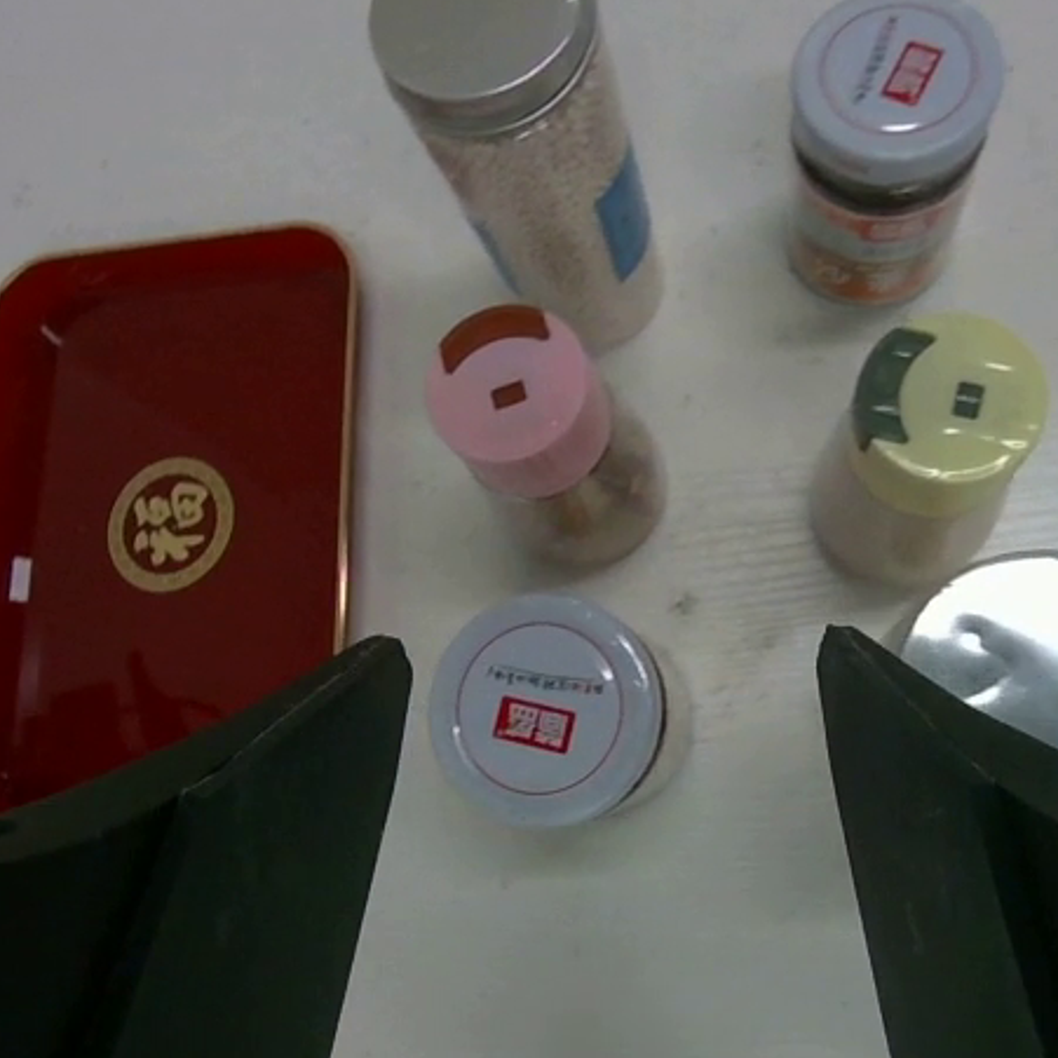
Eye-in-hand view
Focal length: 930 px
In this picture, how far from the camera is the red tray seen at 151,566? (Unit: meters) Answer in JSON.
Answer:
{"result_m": 0.370}
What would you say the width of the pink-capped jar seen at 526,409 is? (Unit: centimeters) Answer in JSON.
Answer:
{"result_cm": 4.4}
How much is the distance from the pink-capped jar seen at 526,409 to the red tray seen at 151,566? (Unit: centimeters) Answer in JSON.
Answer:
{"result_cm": 21.2}
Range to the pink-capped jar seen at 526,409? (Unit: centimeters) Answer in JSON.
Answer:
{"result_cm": 24.8}
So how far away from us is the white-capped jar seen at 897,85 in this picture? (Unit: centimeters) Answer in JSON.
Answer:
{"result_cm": 26.8}
